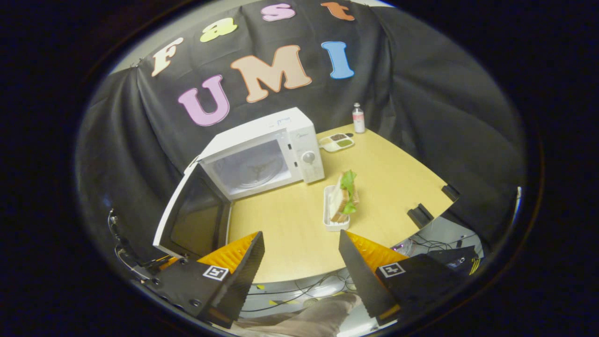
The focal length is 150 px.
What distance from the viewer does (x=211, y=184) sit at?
483 mm

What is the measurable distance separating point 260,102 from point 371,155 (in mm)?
629

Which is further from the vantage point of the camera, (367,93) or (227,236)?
(367,93)

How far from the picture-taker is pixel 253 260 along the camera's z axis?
3.96 inches

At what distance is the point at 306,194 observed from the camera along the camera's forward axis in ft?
1.773

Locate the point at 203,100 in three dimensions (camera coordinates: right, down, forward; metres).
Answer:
(-0.537, -0.458, 0.616)

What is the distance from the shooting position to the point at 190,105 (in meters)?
0.609

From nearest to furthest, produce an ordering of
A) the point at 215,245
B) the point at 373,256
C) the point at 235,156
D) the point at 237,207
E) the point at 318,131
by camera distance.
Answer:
1. the point at 373,256
2. the point at 215,245
3. the point at 237,207
4. the point at 235,156
5. the point at 318,131

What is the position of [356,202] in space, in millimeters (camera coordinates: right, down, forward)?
(139, 80, 340)

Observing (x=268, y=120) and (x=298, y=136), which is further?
(x=268, y=120)

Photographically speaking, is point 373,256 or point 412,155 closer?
point 373,256

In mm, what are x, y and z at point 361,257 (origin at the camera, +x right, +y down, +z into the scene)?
(44, 68, 85)

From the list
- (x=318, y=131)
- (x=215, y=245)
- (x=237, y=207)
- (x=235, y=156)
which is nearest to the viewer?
(x=215, y=245)

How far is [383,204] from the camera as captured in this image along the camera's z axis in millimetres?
409

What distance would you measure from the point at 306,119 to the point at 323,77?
44.3cm

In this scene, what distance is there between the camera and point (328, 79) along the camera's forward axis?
0.669 metres

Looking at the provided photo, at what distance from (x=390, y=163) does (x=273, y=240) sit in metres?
0.545

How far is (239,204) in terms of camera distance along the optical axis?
584mm

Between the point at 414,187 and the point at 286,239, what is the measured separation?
1.545ft

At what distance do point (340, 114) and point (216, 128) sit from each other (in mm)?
750

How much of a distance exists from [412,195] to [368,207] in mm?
167

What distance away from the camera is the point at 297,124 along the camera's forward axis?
44.4cm

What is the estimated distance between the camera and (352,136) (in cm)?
77.6
